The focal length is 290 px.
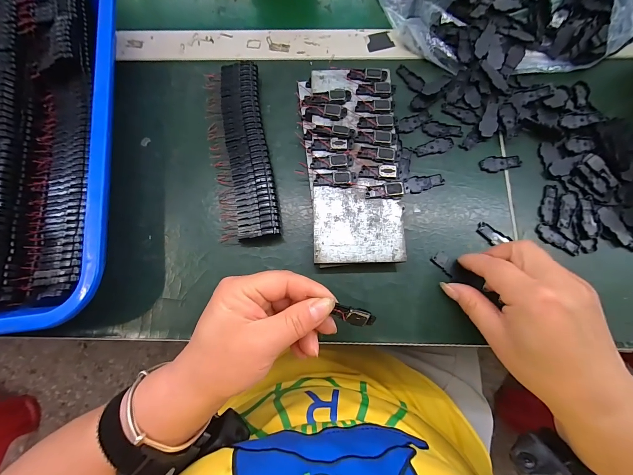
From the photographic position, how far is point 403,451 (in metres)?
0.222

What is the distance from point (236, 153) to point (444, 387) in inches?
16.21

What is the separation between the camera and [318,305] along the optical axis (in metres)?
0.199

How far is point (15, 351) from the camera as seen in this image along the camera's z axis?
1015 millimetres

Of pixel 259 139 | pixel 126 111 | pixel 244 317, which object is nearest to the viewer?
pixel 244 317

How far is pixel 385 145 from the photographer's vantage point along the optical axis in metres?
0.273

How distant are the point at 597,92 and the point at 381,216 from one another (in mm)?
269

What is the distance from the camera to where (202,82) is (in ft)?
1.038

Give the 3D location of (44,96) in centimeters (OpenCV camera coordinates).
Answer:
(-26.9, -14.0, 28.8)

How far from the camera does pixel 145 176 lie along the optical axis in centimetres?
29.0

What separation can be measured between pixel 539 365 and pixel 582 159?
0.213 m

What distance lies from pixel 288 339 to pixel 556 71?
1.243ft

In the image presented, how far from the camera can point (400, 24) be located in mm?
317

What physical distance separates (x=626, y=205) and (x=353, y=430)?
0.326 meters

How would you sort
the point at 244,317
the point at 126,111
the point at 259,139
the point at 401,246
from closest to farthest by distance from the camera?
the point at 244,317
the point at 401,246
the point at 259,139
the point at 126,111

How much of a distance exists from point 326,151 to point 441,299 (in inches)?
6.67

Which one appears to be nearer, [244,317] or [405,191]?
[244,317]

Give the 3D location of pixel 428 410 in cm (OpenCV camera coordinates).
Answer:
(13.2, 20.4, 34.3)

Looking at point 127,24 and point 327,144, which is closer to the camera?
point 327,144

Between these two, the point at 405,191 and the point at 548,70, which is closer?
the point at 405,191

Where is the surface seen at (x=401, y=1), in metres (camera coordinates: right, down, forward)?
(0.095, -0.263, 0.325)

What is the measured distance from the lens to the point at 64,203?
0.251 metres

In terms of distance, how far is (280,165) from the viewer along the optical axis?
0.961ft
